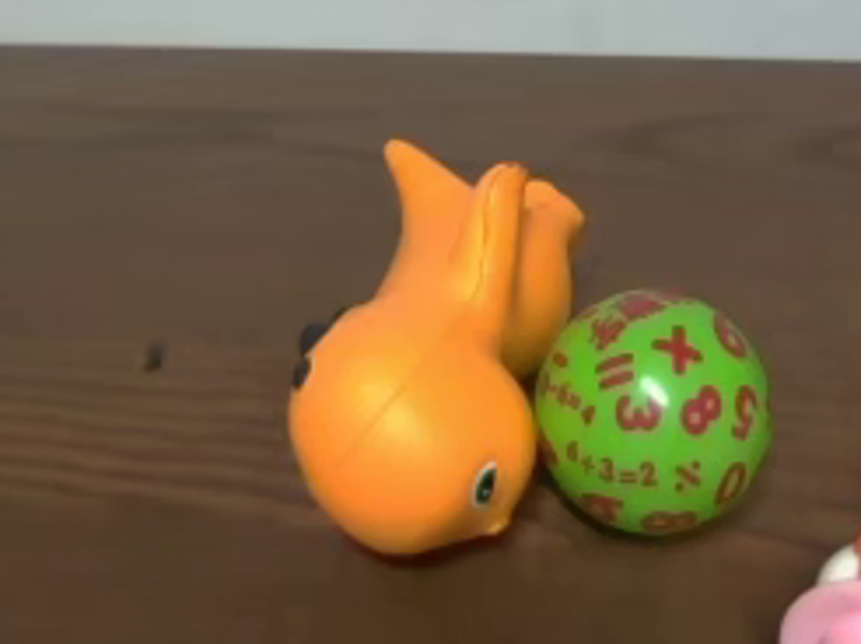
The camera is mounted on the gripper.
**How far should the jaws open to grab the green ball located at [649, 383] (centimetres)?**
6.2 centimetres

